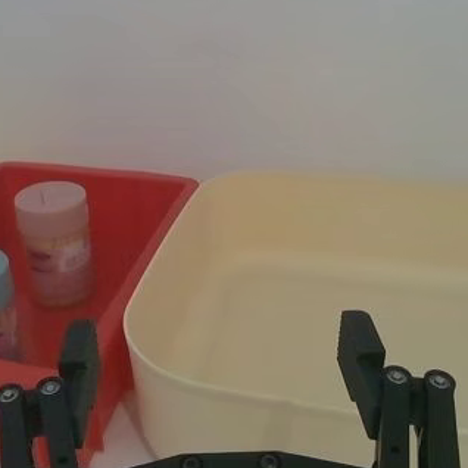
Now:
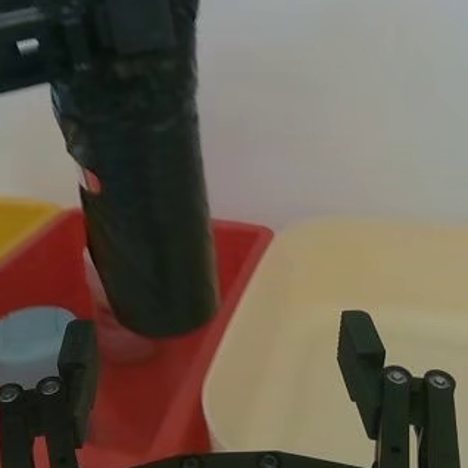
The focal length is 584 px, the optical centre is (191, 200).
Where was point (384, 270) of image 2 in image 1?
[300, 218]
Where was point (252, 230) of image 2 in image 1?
[178, 181]
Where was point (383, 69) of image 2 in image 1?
[302, 31]
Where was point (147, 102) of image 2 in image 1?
moved
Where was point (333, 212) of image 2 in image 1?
[256, 167]
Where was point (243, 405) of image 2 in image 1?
[164, 337]
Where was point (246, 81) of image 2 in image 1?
[174, 39]
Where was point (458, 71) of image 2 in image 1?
[370, 34]
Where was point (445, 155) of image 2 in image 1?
[357, 113]
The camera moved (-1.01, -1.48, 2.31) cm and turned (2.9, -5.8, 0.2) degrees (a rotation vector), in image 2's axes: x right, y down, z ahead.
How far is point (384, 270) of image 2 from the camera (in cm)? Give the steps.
Match in image 1: (300, 218)
Lens distortion: small
Corrected for the turn = (300, 218) rotated by (-2.9, 5.8, -0.2) degrees = (363, 248)
Shift in y = 248 - 270 = -22 px
Pixels from centre = 248 - 200 = 48 px
Depth = (focal length · move down - pixels from centre · move ahead) / shift = (584 · (-1.48) - 48 · 2.31) / (-22) = (-864.32 - 110.88) / (-22) = -975.2 / (-22) = 44.3 cm
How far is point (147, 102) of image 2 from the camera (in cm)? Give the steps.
Match in image 1: it moved, so can't triangulate
Estimated depth ≈ 17.4 cm
